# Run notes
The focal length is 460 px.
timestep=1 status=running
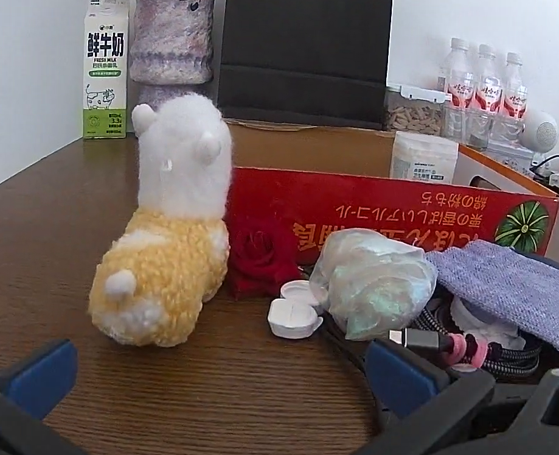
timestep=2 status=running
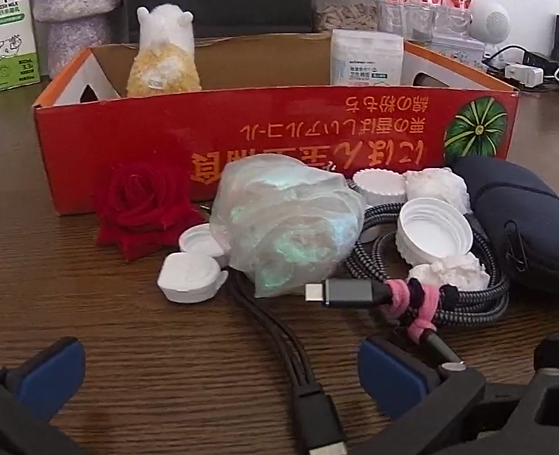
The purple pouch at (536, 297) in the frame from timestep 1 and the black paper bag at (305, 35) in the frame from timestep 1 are 20.8 in apart.
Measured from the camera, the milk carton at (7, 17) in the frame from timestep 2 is 20.4 in away.
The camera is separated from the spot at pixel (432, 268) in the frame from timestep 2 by 7.8 in.
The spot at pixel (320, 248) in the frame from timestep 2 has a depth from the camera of 7.0 in.
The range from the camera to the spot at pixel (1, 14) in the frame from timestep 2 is 20.1 in.
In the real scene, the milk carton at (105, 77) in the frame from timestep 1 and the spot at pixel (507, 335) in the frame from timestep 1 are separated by 25.7 in, point to point.
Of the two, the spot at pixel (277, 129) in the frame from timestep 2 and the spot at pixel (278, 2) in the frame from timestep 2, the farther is the spot at pixel (278, 2) in the frame from timestep 2.
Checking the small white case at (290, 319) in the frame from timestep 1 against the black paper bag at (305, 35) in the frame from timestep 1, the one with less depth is the small white case.
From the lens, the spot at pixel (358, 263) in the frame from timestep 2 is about 7.9 in away.
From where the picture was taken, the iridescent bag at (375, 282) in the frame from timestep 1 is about 8.8 in away.
